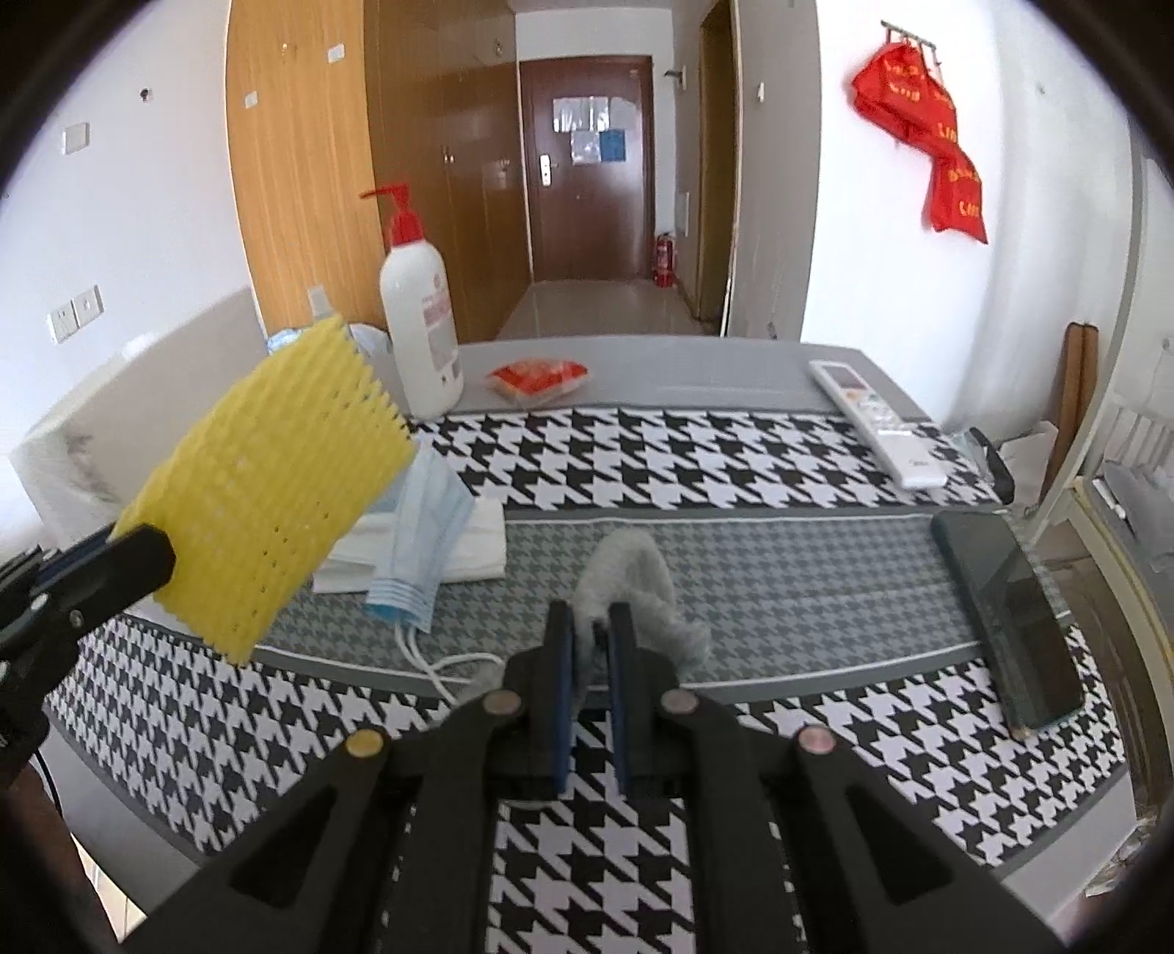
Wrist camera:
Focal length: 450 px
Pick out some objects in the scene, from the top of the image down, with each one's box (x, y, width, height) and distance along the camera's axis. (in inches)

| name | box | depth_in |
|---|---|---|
| brown door | [520, 57, 134, 224] | 101.2 |
| white pump bottle | [363, 183, 101, 236] | 11.3 |
| red fire extinguisher | [655, 233, 20, 55] | 124.3 |
| red snack packet | [487, 358, 102, 50] | 14.0 |
| white remote control | [809, 360, 139, 131] | 10.5 |
| blue face mask | [367, 445, 106, 188] | 8.4 |
| gray cloth | [572, 528, 138, 171] | 5.3 |

